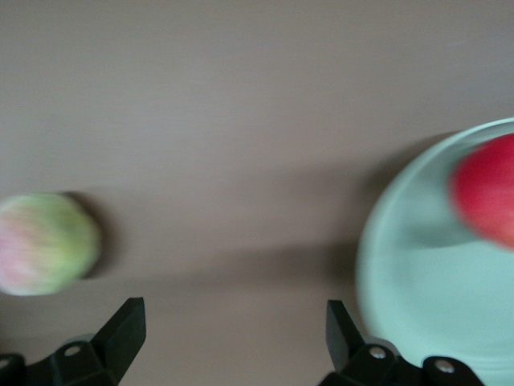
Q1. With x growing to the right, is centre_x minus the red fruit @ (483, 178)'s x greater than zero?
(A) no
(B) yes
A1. (A)

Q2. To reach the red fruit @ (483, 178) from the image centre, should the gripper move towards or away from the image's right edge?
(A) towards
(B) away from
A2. (A)

